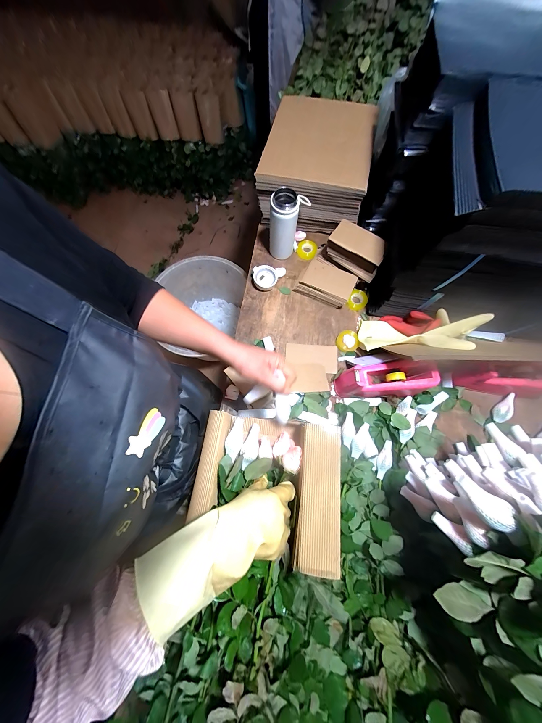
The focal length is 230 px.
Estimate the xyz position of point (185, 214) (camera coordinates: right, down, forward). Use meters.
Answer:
(-0.689, -1.183, 1.880)

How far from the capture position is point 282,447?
424 millimetres

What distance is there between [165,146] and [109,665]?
239.7cm

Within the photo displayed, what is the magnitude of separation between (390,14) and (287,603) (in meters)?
1.886

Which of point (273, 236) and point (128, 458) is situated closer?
point (128, 458)

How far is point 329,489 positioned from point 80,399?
13.57 inches

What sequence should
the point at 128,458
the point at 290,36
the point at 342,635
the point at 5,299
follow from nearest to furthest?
the point at 5,299 < the point at 128,458 < the point at 342,635 < the point at 290,36

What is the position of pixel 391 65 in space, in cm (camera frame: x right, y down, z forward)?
(46.5, -113.8, 89.7)

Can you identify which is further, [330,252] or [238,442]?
[330,252]

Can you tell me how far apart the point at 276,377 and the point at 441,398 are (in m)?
0.464

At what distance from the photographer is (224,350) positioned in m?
0.387

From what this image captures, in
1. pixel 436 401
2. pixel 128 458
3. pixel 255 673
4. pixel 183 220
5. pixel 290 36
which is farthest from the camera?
pixel 183 220

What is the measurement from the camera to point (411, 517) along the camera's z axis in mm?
465

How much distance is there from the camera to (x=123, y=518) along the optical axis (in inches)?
8.78

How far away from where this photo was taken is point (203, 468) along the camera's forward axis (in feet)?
1.281

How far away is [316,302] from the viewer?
68.2cm

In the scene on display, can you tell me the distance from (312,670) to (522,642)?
14.56 inches

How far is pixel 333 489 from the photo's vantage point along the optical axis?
363mm

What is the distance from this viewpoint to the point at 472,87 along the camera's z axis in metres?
0.330

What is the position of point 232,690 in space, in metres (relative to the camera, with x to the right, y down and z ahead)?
(-0.051, 0.442, 0.313)

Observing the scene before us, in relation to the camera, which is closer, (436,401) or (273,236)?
(436,401)

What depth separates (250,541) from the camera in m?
0.301

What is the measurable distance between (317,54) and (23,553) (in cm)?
161.6
